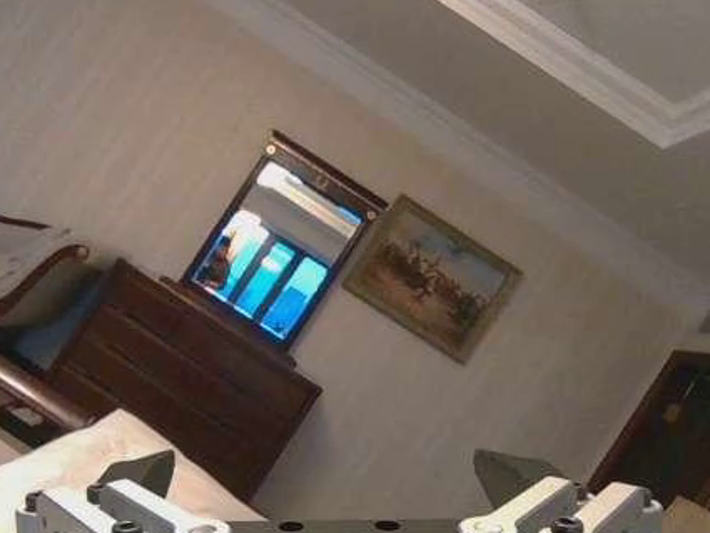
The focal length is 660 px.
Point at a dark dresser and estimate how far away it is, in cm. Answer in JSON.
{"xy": [151, 353], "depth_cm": 308.7}
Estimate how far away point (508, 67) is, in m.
2.80
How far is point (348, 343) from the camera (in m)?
3.60
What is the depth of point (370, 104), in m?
3.60
